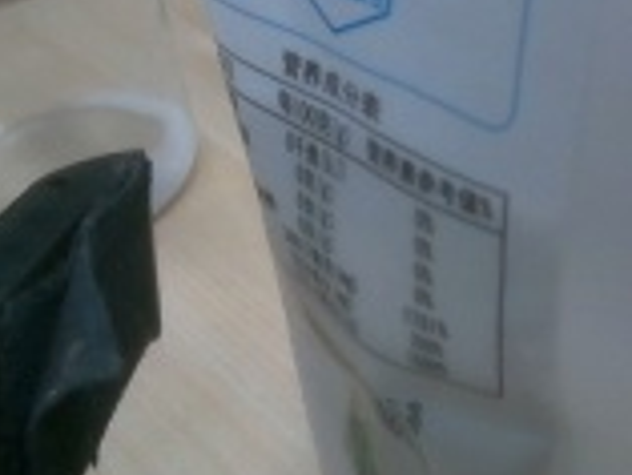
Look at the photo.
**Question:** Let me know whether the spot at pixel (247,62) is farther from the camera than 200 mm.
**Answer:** No.

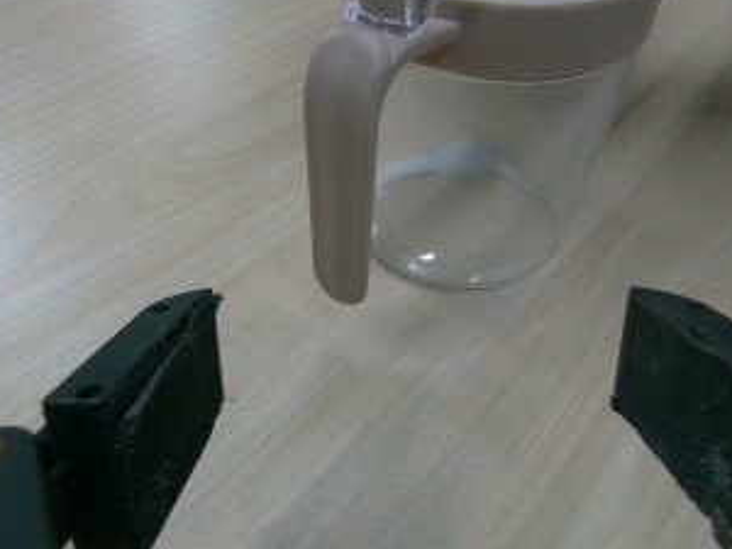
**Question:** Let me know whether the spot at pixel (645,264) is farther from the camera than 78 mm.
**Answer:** Yes.

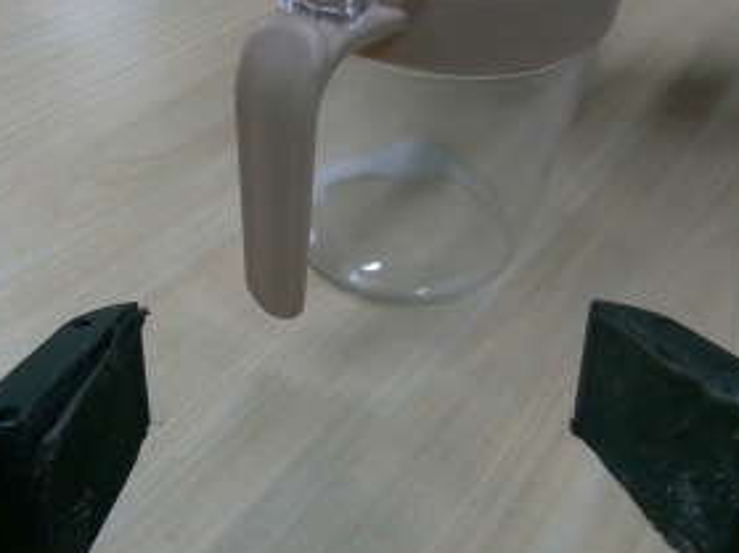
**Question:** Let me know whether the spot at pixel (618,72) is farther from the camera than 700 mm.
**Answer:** No.

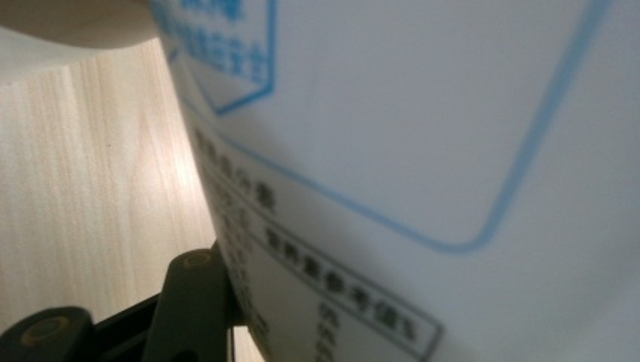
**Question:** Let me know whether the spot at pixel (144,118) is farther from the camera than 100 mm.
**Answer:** Yes.

